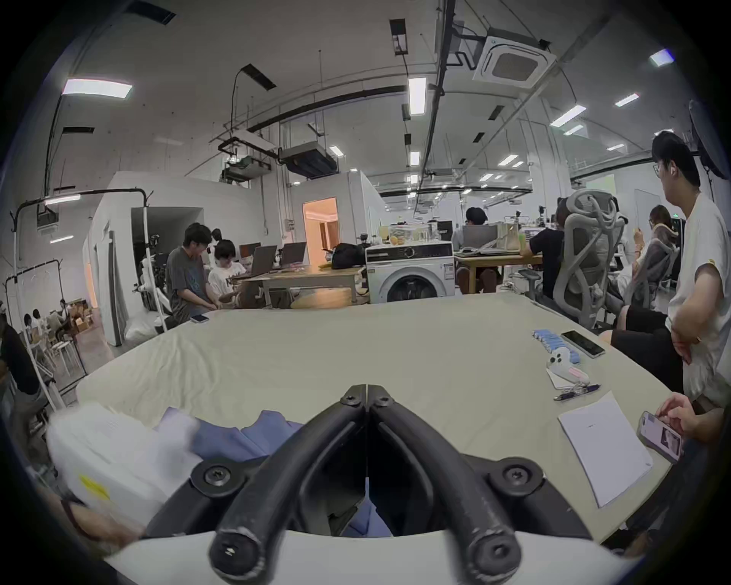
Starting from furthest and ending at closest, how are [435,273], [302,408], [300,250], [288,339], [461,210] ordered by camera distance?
[461,210], [300,250], [435,273], [288,339], [302,408]

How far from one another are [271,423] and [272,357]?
0.306 meters

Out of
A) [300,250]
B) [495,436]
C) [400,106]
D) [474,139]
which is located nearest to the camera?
[495,436]

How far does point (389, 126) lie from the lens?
4.810 metres

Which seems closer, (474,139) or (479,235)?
(479,235)

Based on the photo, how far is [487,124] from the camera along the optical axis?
4250 mm

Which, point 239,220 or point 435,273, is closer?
point 435,273

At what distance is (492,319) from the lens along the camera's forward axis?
0.725m

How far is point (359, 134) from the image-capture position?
5068 millimetres

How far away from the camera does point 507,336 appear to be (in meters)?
0.578

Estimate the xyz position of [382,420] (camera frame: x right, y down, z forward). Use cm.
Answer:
(0.7, 5.0, 7.6)

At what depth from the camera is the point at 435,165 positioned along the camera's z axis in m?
5.978

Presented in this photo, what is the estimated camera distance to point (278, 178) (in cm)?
524.7

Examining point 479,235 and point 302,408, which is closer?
point 302,408

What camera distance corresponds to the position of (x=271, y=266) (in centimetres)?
159.6

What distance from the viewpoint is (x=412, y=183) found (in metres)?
6.525

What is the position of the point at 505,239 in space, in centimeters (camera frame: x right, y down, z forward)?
(94.0, -35.6, 122.8)

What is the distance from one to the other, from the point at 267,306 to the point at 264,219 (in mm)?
4804

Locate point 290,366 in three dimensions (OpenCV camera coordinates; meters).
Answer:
(-0.214, 0.209, 0.570)

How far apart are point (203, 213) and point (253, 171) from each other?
187.5 centimetres

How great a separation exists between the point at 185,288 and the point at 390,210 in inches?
256.22

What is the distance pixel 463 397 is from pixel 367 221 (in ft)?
19.148

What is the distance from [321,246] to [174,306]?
4.985 metres
